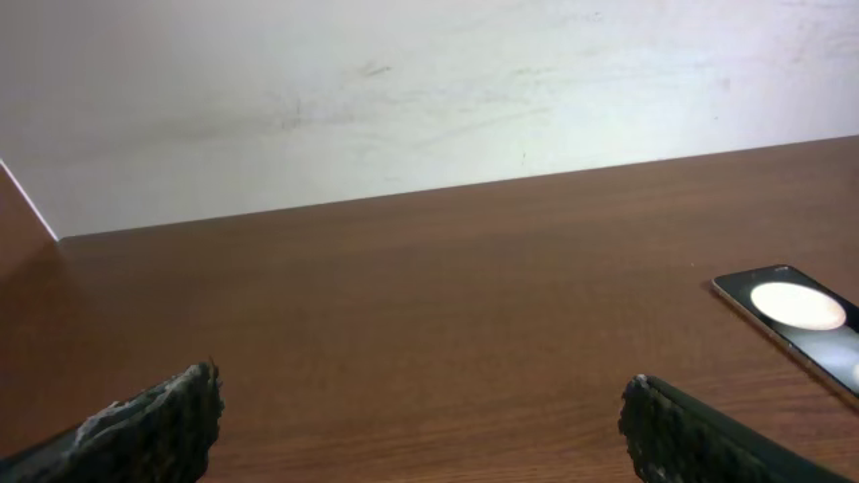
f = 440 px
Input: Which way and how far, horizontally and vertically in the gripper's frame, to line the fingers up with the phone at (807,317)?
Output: 279 mm right and 118 mm down
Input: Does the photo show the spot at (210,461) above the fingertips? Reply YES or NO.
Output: NO
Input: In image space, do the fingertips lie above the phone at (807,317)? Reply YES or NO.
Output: NO
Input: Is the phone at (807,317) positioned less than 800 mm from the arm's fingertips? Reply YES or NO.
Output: YES
